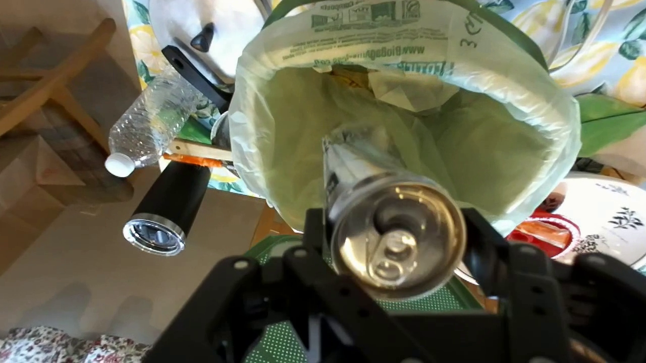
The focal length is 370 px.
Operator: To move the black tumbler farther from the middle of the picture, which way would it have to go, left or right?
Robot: left
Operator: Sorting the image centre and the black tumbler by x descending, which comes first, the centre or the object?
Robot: the centre
